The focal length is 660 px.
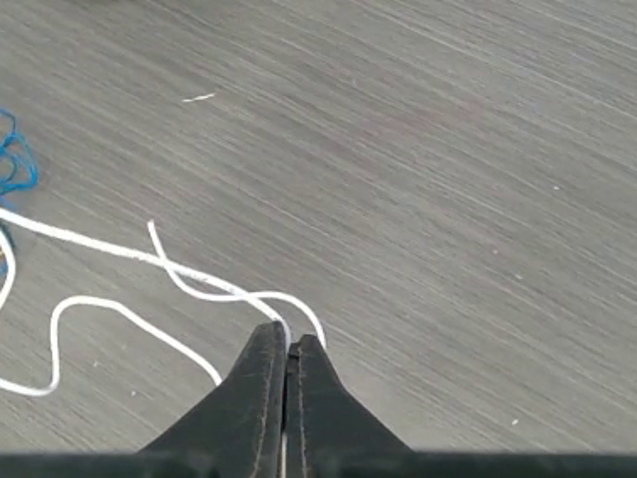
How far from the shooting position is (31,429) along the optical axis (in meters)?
0.45

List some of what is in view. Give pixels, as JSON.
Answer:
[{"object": "white cable", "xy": [56, 345]}]

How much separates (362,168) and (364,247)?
5.5 centimetres

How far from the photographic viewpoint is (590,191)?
1.419ft

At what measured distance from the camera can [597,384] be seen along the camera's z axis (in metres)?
0.41

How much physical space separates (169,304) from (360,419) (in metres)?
0.38

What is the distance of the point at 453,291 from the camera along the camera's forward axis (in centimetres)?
43.0

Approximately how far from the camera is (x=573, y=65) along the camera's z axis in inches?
17.81

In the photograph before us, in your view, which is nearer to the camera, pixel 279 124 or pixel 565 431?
pixel 565 431

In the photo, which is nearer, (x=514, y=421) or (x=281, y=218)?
(x=514, y=421)

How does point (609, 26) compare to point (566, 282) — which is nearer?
point (566, 282)

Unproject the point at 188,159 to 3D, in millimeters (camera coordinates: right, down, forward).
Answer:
(-93, -56, 473)

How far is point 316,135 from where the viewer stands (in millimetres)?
464

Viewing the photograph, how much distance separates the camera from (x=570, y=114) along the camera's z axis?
0.45m

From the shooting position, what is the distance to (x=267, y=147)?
18.39 inches

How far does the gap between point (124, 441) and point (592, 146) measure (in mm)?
367

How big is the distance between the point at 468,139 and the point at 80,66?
293mm

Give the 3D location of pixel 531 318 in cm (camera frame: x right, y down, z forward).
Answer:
(13.4, 5.0, 42.0)
